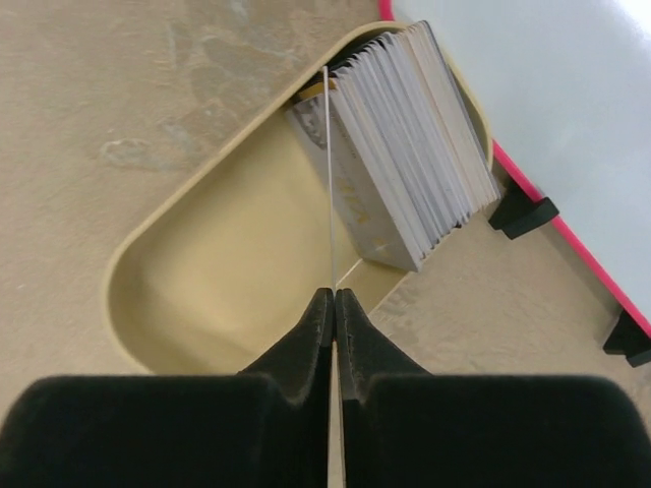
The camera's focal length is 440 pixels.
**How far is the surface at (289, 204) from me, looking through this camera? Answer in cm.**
22.7cm

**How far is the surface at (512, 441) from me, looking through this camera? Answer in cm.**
3.0cm

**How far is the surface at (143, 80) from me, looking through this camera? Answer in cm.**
19.9cm

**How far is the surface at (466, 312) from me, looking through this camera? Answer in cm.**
28.3cm

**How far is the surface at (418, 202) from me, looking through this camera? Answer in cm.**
18.9cm

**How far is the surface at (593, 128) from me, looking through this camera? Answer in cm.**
22.4cm

